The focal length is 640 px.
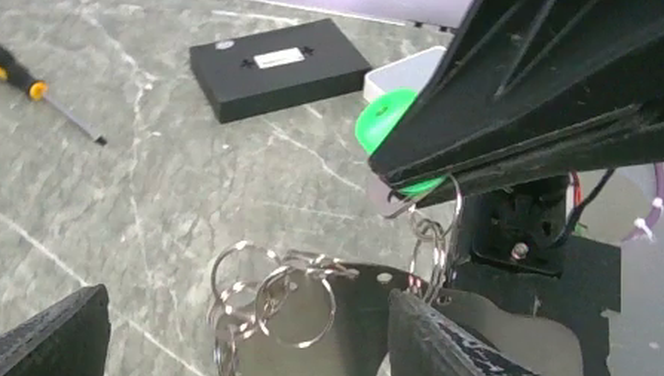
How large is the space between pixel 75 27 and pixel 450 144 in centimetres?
65.8

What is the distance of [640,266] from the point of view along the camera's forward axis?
1.693 ft

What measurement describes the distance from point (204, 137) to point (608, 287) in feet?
1.19

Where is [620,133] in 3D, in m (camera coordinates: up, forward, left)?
(0.012, 0.147, -0.062)

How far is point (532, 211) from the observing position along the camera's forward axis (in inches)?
20.84

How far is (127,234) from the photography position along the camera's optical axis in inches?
19.83

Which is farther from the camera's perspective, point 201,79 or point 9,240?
point 201,79

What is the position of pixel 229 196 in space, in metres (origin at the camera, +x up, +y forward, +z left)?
(-0.008, 0.542, 0.088)

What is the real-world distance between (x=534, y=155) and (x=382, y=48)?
22.89 inches

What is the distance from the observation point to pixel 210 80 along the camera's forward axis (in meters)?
0.61

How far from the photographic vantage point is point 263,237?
51.3 centimetres

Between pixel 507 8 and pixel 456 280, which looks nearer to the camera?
pixel 507 8

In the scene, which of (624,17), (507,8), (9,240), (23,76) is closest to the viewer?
(624,17)

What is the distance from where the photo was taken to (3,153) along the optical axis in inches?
22.07

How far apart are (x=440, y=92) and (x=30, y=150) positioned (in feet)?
1.62

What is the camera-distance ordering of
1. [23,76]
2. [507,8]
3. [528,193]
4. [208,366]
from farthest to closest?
1. [23,76]
2. [528,193]
3. [208,366]
4. [507,8]

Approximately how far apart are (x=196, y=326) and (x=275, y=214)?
0.403 feet

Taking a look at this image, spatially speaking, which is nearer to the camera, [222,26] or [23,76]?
[23,76]

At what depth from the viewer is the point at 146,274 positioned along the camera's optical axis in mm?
478

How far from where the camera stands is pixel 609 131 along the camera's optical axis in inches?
5.80

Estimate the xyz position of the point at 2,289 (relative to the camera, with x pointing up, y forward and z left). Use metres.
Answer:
(-0.076, 0.457, 0.248)

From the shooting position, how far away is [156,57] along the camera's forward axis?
67.9 cm

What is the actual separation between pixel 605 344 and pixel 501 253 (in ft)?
0.31
